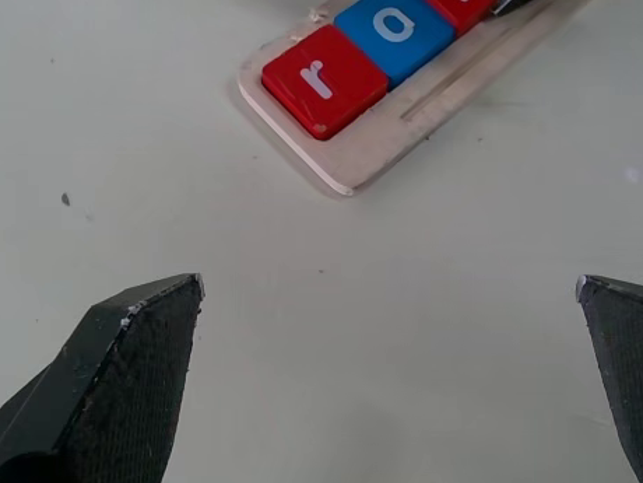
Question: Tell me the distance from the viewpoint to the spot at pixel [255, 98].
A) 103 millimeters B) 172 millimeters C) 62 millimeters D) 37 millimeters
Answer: B

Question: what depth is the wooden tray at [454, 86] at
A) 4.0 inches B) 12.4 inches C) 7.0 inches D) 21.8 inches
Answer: C

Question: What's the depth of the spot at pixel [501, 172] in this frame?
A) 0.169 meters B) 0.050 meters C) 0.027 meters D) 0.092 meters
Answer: A

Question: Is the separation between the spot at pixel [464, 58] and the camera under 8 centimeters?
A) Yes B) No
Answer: B

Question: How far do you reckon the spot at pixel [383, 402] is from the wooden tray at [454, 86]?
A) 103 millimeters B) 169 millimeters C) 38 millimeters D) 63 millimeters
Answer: A

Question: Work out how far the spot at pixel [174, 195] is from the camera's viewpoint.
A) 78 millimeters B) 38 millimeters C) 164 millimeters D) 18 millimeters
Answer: C

